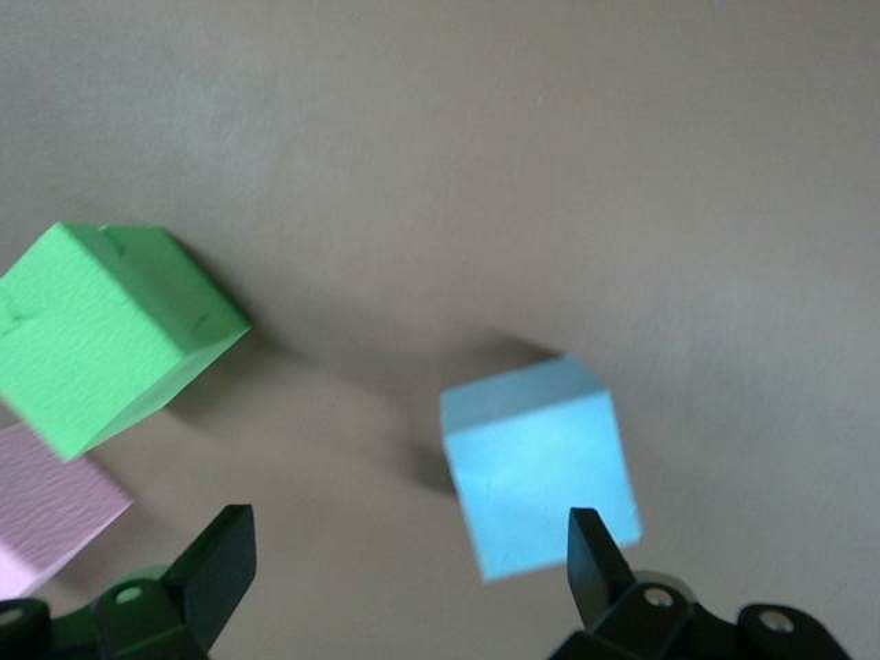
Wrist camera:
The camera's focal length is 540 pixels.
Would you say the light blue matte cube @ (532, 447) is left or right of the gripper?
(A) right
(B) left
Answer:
A
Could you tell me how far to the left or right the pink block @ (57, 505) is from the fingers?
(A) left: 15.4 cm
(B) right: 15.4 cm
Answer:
A
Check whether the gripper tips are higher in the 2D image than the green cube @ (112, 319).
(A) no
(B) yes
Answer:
A
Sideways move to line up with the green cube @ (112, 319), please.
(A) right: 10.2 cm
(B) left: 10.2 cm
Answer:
B
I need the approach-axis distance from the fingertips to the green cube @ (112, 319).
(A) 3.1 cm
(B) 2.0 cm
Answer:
B
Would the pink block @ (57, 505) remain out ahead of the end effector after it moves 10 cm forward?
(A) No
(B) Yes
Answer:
A
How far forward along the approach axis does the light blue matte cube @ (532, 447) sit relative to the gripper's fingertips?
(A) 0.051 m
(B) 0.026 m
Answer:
B
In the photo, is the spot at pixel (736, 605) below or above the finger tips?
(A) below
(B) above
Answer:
A
